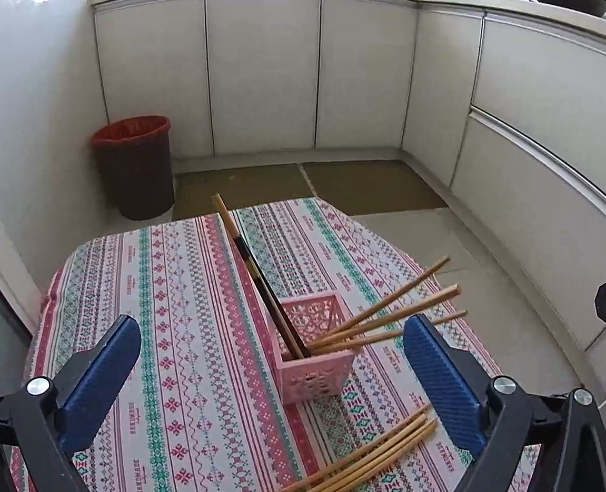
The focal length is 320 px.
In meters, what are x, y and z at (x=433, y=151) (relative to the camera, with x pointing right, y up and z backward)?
(0.507, 0.354, -1.139)

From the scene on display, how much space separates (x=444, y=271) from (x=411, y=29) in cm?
92.1

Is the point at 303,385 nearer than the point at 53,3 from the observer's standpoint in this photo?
Yes

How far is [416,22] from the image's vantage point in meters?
0.998

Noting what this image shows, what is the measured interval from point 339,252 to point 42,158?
69.1 centimetres

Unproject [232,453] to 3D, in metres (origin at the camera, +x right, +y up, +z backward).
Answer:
(-0.066, -0.212, -0.276)

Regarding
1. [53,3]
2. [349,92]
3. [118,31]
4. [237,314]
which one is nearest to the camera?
[237,314]

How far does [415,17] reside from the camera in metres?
0.983

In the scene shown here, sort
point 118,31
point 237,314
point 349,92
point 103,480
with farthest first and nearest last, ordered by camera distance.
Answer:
point 349,92, point 118,31, point 237,314, point 103,480

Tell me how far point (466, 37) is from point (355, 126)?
1.961ft

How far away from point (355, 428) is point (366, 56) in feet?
3.936

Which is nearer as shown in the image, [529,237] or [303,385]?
[303,385]

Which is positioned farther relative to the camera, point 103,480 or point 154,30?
point 154,30

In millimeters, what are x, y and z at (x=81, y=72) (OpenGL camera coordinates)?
(-672, 532, -720)

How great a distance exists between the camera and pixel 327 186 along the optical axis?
121.9 centimetres

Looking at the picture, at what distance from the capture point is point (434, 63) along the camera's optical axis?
986mm

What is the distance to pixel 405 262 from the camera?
20.47 inches

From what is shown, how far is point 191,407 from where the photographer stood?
0.311 meters

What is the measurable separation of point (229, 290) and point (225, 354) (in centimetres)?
10.7

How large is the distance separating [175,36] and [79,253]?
82.4cm

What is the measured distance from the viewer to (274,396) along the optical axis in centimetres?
33.5

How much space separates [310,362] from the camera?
263 millimetres

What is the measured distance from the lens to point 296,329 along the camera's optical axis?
34.6 centimetres
